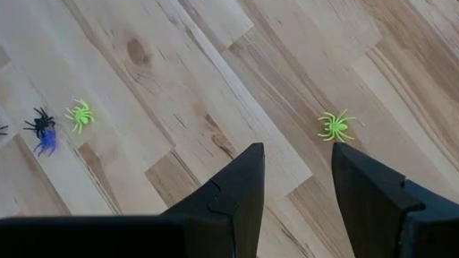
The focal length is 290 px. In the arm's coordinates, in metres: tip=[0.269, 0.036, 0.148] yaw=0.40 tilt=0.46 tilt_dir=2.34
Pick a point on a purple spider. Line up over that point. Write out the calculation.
Purple spider: at (47, 139)
Going straight down, the gripper lands at: (316, 137)
Gap right in the picture ≈ -0.279 m
Gap up in the picture ≈ -0.005 m
Picture right, in the arm's axes = (cos(yaw), sin(yaw)) = (cos(0.40), sin(0.40)) = (0.921, 0.389)
Picture up, in the arm's axes = (-sin(yaw), cos(yaw)) = (-0.389, 0.921)
Move = gap right * picture right + gap up * picture up = -0.279 * (0.921, 0.389) + (-0.005) * (-0.389, 0.921) = (-0.255, -0.113) m
Goal = tip + move = (0.269, 0.036) + (-0.255, -0.113) = (0.014, -0.077) m
Length of the move = sqrt((-0.255)^2 + (-0.113)^2) = 0.279 m
Lined up already (within 0.02 m)? 0.279 >= 0.02, so no
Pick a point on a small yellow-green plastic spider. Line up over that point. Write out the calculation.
Small yellow-green plastic spider: at (335, 126)
Going straight down, the gripper lands at: (316, 137)
Gap right in the picture ≈ 0.017 m
Gap up in the picture ≈ 0.010 m
Picture right, in the arm's axes = (cos(yaw), sin(yaw)) = (cos(0.40), sin(0.40)) = (0.921, 0.389)
Picture up, in the arm's axes = (-sin(yaw), cos(yaw)) = (-0.389, 0.921)
Move = gap right * picture right + gap up * picture up = 0.017 * (0.921, 0.389) + 0.010 * (-0.389, 0.921) = (0.012, 0.016) m
Goal = tip + move = (0.269, 0.036) + (0.012, 0.016) = (0.281, 0.052) m
Length of the move = sqrt(0.012^2 + 0.016^2) = 0.02000 m
Lined up already (within 0.02 m)? 0.02000 >= 0.02, so no
